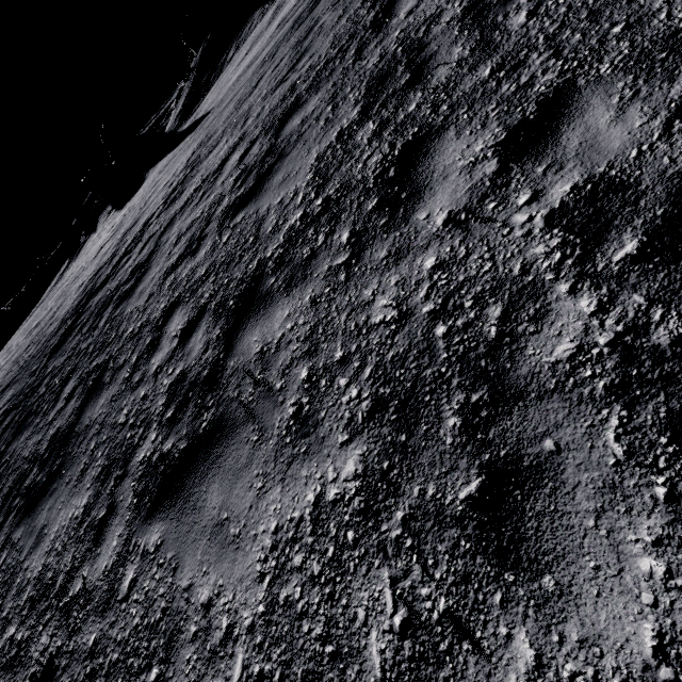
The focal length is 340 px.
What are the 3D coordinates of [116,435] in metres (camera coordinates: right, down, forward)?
(-2.95, 1.24, 4.49)

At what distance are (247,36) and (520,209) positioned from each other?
1193 inches

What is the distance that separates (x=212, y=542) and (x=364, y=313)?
6.58 feet

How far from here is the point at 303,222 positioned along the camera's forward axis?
3762 mm

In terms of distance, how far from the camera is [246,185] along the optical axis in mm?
5625

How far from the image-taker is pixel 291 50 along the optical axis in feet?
28.2

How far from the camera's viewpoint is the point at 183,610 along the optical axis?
93.4 inches

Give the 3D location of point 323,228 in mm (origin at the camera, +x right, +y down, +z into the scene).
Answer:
(-177, -1133, 3436)

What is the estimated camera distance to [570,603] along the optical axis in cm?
121

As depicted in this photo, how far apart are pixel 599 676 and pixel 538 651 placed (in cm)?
17

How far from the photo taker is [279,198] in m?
4.46

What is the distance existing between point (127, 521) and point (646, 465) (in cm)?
409

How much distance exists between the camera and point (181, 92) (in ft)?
115

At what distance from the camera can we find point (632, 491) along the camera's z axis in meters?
1.23

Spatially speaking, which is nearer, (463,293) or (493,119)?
(463,293)

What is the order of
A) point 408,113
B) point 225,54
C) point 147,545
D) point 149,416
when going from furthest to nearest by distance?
point 225,54, point 149,416, point 408,113, point 147,545

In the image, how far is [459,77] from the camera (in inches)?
121

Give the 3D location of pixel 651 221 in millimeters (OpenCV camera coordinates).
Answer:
(1438, -555, 1579)

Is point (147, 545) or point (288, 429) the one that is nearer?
point (288, 429)

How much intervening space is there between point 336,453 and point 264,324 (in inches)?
65.2

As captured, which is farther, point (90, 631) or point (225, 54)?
point (225, 54)

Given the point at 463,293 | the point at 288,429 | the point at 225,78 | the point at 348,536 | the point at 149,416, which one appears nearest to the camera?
the point at 348,536

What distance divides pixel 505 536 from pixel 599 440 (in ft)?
1.77
